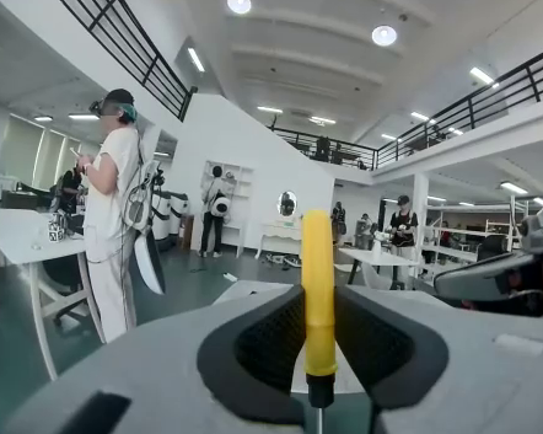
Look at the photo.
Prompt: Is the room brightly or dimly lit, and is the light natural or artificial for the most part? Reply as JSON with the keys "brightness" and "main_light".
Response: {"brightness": "bright", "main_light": "artificial"}

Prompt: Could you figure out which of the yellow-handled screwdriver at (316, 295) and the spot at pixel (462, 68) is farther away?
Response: the spot at pixel (462, 68)

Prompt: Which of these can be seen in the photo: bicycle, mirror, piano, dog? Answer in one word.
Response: Mirror

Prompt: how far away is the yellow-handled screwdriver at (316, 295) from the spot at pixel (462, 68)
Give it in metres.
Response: 6.46m

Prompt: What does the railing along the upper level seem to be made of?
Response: Black-painted metal

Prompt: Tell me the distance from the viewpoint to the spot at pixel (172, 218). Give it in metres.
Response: 3.74m

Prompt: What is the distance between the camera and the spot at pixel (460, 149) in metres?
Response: 1.93m

